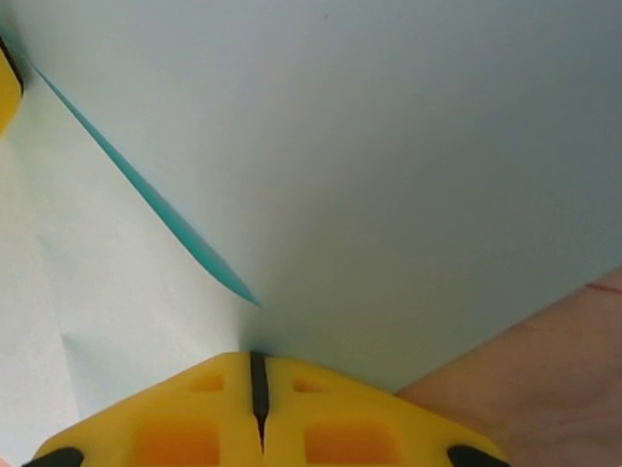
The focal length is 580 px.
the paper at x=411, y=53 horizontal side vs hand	Right
